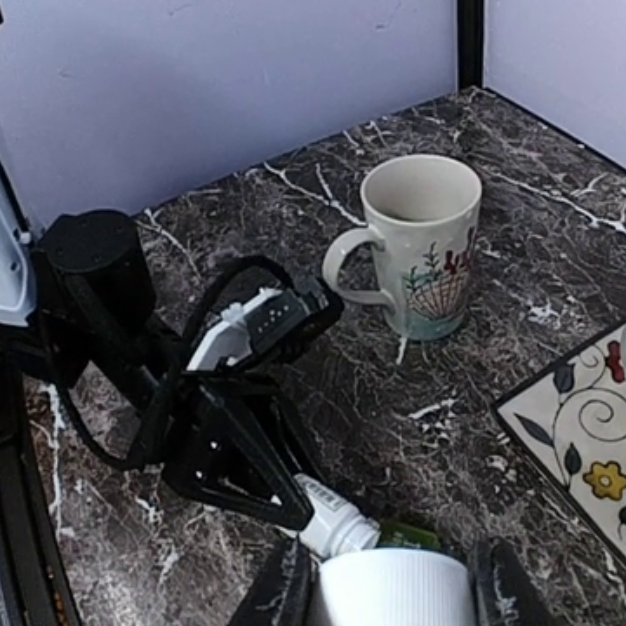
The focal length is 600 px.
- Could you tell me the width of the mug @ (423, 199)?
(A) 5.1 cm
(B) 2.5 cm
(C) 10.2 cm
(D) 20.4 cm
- C
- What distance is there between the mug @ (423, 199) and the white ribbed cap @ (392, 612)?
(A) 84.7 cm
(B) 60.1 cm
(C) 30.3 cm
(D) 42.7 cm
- D
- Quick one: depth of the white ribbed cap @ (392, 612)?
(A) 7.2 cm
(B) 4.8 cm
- A
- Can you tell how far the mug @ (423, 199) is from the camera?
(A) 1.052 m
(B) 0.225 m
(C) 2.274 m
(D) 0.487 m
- D
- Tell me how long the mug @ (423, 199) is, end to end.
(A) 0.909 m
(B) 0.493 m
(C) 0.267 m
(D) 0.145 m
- D
